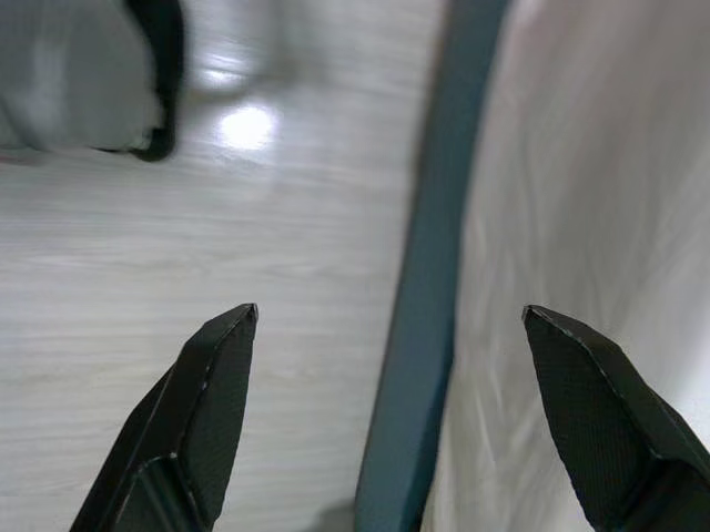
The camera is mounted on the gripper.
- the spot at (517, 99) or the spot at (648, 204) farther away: the spot at (517, 99)
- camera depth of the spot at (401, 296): 672 mm
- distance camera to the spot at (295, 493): 793 mm
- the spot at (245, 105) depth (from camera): 545 mm
